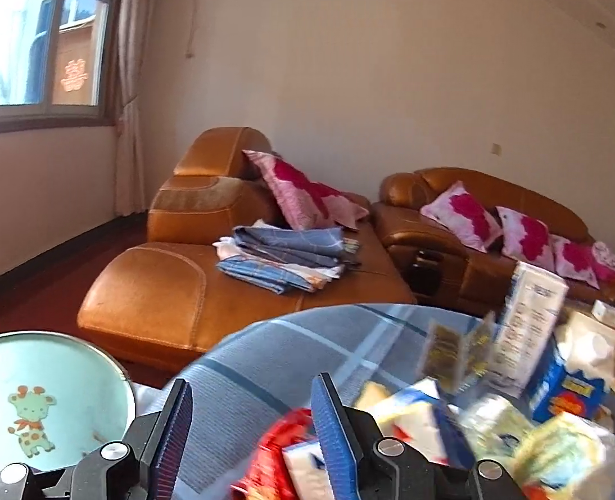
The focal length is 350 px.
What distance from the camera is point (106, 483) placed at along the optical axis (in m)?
0.052

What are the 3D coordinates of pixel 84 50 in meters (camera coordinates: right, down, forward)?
(-1.474, -1.512, 1.805)

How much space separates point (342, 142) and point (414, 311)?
2.282 meters

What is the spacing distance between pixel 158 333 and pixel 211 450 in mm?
687

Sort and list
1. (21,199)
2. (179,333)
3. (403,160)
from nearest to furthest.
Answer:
(179,333)
(21,199)
(403,160)

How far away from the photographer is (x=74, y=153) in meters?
1.762

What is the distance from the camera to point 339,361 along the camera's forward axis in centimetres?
30.7

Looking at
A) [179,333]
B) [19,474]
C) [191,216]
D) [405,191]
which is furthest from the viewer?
[405,191]

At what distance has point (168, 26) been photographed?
223.0 cm

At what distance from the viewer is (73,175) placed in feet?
5.878

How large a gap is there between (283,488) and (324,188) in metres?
1.859

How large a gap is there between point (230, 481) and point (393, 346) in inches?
8.98

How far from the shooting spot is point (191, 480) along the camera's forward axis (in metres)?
0.158

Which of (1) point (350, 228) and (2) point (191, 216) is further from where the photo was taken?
(1) point (350, 228)

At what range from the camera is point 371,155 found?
100.09 inches

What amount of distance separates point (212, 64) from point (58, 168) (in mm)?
1396

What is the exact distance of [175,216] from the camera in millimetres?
1183

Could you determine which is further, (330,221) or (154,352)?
(330,221)

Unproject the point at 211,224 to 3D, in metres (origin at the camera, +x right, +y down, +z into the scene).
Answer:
(-0.335, -0.093, 1.194)

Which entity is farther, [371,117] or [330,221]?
[371,117]

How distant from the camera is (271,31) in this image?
2.281m

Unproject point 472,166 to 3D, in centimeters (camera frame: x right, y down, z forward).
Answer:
(133.6, -69.2, 251.7)

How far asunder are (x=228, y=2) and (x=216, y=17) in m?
0.161
